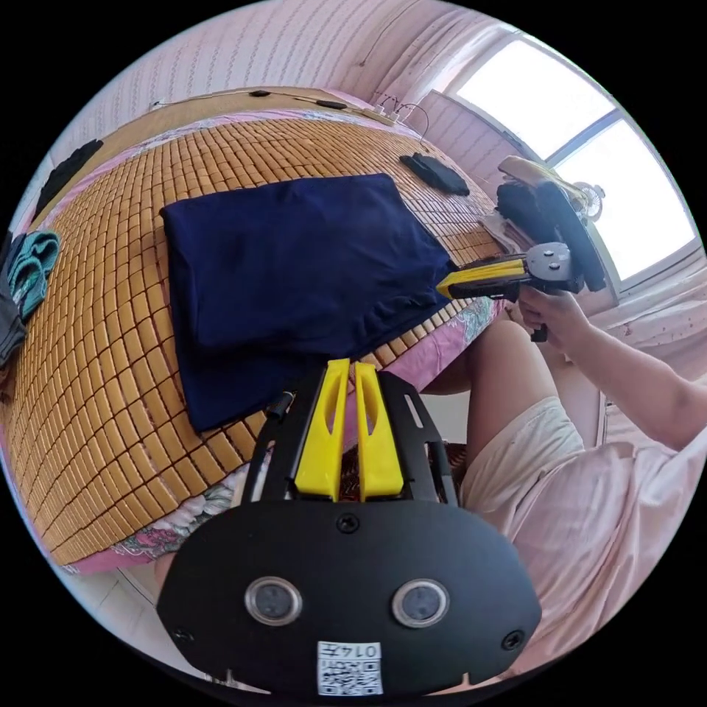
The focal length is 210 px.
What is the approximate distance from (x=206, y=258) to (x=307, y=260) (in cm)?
17.3

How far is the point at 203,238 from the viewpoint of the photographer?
26.1 centimetres

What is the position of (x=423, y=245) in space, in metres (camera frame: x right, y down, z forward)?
(0.160, -0.278, 0.447)

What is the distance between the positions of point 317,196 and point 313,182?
0.067 m

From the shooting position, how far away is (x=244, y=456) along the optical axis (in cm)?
23.6

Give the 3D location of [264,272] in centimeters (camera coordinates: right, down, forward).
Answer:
(-14.8, -13.8, 29.3)

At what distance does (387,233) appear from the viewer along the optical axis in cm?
41.3

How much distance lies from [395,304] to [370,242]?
14.8 centimetres

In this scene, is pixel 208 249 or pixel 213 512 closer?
pixel 213 512

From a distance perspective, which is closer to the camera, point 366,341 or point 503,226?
point 366,341

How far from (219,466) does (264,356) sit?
0.165 metres

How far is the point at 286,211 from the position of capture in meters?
0.339

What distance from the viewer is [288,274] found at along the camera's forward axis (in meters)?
0.309

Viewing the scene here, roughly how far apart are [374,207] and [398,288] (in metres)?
0.234

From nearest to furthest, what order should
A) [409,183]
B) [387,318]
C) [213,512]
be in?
[213,512] < [387,318] < [409,183]

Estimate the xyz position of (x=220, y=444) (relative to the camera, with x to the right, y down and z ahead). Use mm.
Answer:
(-183, 113, 228)

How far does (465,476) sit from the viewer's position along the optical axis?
0.386 metres

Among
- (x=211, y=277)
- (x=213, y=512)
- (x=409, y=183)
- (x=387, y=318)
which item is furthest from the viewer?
(x=409, y=183)

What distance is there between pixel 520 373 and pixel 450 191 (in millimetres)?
791

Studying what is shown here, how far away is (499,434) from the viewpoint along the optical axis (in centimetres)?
36.6

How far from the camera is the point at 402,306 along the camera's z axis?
1.246ft

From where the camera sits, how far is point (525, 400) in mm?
369

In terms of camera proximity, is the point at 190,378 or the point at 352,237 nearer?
the point at 190,378
